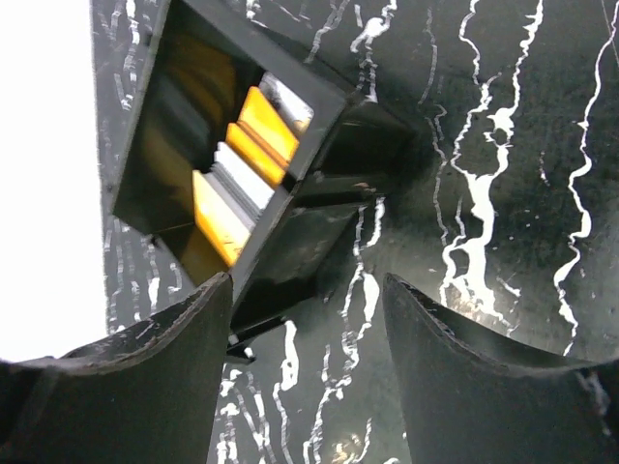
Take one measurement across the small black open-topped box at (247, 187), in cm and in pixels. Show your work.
Actual size ≈ 12.7 cm
Opposite edges: (134, 107), (330, 246)
Apparent size = √((330 - 134)² + (246 - 107)²) = 240 px
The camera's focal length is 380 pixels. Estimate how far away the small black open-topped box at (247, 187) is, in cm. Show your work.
Distance = focal length · actual size / apparent size = 380 · 12.7 / 240 = 20.1 cm
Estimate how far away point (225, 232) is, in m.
0.25
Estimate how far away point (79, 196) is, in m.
0.42
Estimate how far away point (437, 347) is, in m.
0.09
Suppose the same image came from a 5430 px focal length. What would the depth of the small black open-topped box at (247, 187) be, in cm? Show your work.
Distance = focal length · actual size / apparent size = 5430 · 12.7 / 240 = 287.3 cm
